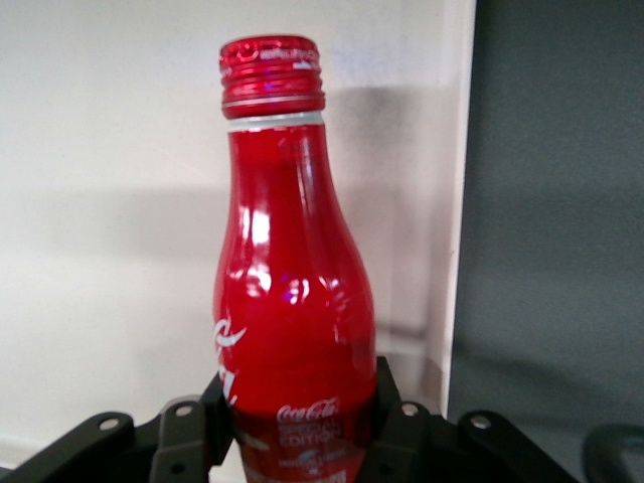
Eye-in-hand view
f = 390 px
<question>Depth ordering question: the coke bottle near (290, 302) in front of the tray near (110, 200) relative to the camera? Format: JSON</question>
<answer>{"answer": true}</answer>
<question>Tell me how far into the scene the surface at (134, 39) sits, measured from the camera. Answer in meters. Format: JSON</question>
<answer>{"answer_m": 0.17}</answer>
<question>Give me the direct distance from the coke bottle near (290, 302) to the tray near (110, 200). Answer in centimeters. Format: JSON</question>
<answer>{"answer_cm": 13}</answer>
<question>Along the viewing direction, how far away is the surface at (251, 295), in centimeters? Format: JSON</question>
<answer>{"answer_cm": 11}</answer>
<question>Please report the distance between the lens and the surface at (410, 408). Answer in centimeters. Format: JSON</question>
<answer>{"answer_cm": 11}</answer>
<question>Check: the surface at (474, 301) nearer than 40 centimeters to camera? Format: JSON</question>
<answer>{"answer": true}</answer>
